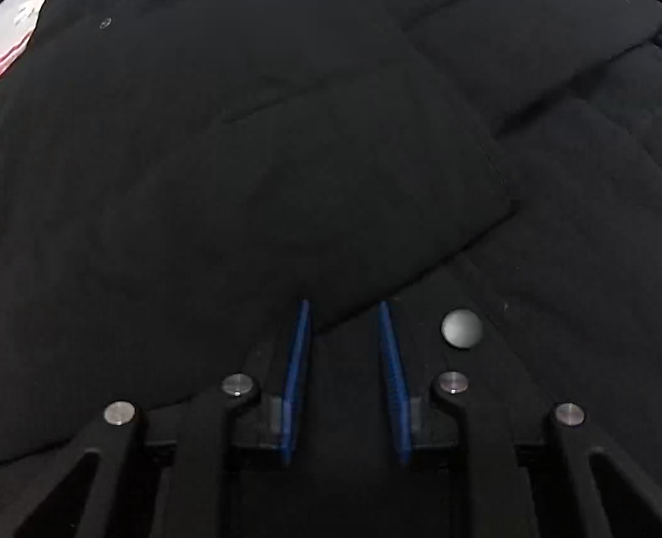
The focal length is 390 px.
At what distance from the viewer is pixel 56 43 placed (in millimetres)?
205

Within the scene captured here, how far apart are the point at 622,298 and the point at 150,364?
17.9cm

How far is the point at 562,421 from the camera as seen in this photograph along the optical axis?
0.216 feet

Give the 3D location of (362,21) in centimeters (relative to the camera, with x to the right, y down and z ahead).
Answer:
(1.6, -12.8, 17.2)

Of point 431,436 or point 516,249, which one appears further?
point 516,249

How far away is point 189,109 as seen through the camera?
0.525ft

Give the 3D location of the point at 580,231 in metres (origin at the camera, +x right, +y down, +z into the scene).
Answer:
(0.101, -0.012, 0.134)

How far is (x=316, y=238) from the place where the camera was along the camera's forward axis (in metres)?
0.136

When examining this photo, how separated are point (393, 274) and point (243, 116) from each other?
0.092 meters

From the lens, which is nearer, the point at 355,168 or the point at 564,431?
the point at 564,431

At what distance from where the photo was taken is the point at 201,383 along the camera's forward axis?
4.91 inches

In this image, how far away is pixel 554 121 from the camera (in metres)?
0.151

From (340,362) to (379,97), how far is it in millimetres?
108

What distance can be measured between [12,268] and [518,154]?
242 mm

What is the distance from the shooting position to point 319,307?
129 millimetres

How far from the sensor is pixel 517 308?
12.8cm

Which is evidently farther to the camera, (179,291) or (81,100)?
(81,100)

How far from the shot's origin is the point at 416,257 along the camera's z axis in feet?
0.438

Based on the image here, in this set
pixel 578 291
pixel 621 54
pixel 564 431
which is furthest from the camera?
pixel 621 54

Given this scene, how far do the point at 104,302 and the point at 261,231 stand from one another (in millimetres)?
70

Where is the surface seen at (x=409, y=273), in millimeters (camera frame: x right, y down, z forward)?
(27, 2, 132)

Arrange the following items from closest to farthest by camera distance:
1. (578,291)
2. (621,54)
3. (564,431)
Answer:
(564,431) → (578,291) → (621,54)

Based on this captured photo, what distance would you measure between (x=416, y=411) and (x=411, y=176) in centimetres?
9.2
